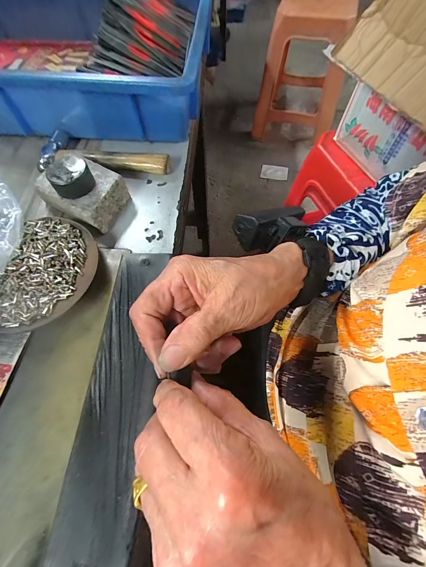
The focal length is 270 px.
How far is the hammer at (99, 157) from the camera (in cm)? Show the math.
Edge pixels: (40, 153), (169, 157)
Actual size across the line of sight ~ 15.4 cm
Apparent size = sqrt((169 - 40)**2 + (157 - 153)**2) = 129 px
Distance from the camera = focal length * actual size / apparent size = 270 * 15.4 / 129 = 32.2 cm
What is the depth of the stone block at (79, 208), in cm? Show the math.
Edge pixels: (41, 173), (121, 213)
Actual size across the line of sight ~ 9.4 cm
Apparent size = sqrt((121 - 41)**2 + (213 - 173)**2) = 89 px
Distance from the camera = focal length * actual size / apparent size = 270 * 9.4 / 89 = 28.5 cm
